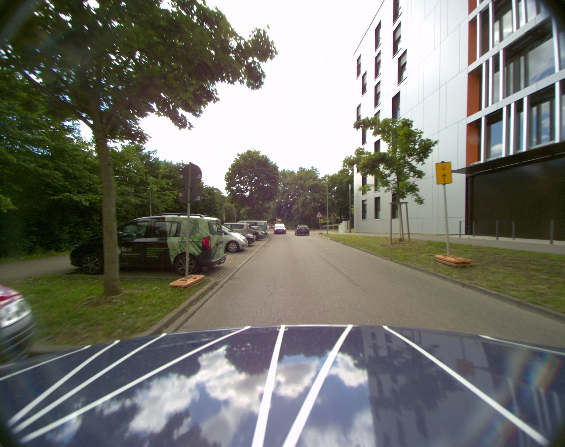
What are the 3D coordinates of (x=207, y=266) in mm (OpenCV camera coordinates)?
(-2207, 1177, 5775)

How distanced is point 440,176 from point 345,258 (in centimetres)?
442

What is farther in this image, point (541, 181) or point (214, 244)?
point (541, 181)

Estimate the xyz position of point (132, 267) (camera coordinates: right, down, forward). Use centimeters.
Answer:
(-428, 118, 564)

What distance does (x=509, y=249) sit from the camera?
6.46 m

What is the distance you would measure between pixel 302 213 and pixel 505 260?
46.4 meters

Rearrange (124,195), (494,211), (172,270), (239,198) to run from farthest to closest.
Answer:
(239,198) → (124,195) → (494,211) → (172,270)

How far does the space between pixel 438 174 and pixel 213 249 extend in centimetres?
672

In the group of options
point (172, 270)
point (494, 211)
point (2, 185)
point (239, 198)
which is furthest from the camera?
point (239, 198)

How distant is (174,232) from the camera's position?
5.86 meters

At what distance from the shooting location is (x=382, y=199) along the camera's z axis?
747 inches

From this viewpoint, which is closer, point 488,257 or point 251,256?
point 488,257

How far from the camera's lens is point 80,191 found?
1052cm

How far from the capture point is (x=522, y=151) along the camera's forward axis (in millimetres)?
8911

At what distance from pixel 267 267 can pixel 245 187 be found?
87.5ft

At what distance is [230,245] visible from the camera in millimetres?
10620

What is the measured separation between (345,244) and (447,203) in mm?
6717

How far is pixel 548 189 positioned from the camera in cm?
814

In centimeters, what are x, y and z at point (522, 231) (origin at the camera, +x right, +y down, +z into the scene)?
(1075, 24, 893)

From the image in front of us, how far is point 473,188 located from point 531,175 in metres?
2.29

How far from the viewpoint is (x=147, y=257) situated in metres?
5.68

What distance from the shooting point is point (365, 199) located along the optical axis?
22415 millimetres

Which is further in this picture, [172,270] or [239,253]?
[239,253]
